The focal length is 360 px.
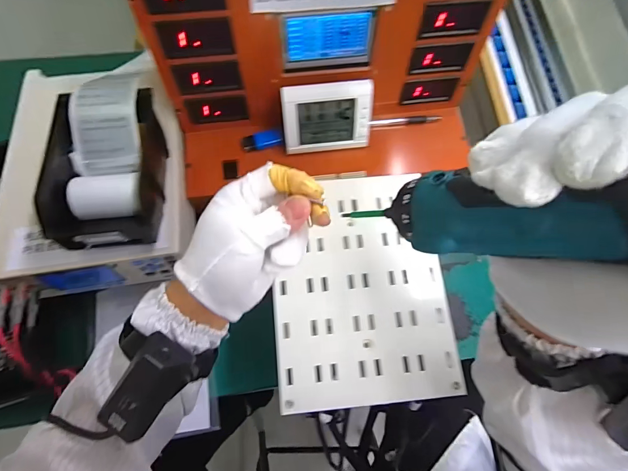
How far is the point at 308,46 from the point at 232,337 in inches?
15.14

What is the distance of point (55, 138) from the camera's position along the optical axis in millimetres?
391

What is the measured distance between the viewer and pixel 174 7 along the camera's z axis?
14.38 inches

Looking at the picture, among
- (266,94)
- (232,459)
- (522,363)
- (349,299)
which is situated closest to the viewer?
(522,363)

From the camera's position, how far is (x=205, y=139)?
0.490 metres

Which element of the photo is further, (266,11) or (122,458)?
(266,11)

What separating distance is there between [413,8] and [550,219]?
0.361 metres

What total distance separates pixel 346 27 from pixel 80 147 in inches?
13.04

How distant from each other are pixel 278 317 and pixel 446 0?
1.263 feet

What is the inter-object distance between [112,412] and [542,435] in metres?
0.268

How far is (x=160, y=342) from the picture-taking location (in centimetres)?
23.2

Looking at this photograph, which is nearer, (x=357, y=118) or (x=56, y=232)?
(x=56, y=232)

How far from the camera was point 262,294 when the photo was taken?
0.298 meters

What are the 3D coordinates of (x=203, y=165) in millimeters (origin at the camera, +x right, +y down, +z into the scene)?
(-152, -96, 495)

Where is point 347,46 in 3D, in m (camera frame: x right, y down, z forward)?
(0.040, -0.226, 0.431)

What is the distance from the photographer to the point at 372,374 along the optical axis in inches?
13.57

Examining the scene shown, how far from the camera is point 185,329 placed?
0.859 ft

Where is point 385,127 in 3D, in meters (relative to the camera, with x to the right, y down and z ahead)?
(0.103, -0.158, 0.523)

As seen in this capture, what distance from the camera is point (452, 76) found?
1.584 ft

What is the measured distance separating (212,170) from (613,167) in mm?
455

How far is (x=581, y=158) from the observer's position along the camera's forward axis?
4.65 inches

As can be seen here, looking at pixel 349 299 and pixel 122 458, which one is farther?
pixel 349 299

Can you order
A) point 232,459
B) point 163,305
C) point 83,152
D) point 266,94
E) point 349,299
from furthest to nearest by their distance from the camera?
point 232,459 → point 266,94 → point 83,152 → point 349,299 → point 163,305
